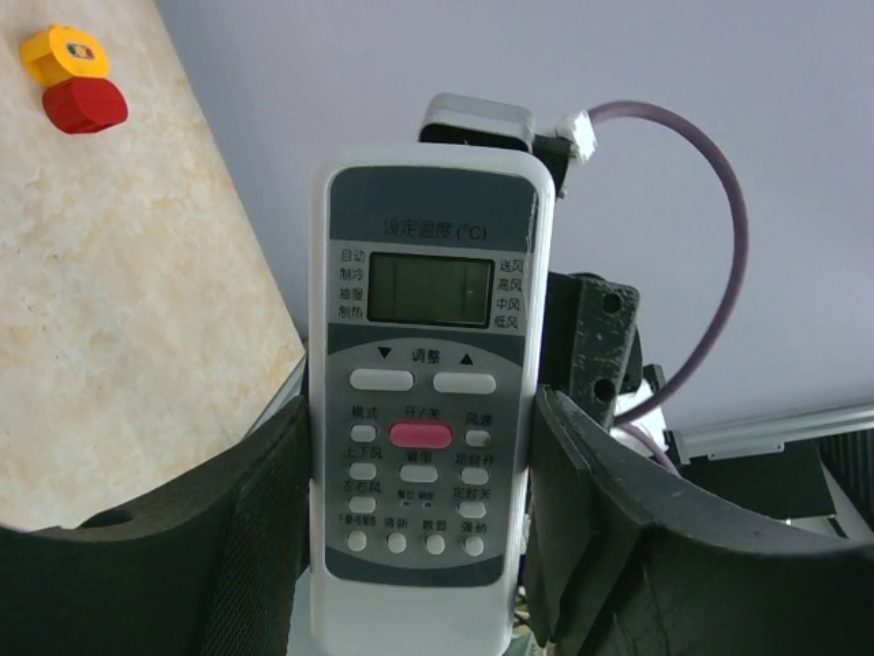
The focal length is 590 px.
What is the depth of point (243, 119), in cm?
76.6
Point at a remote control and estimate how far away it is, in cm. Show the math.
Pixel: (421, 397)
Edges: (309, 397), (531, 403)
Span in pixels = √((531 − 309)² + (403 − 397)²) = 222 px
True span ≈ 5.0 cm
Distance = focal length × true span ÷ span in pixels = 590 × 5.0 ÷ 222 = 13.3 cm
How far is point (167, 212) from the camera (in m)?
0.605
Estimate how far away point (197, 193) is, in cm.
66.3
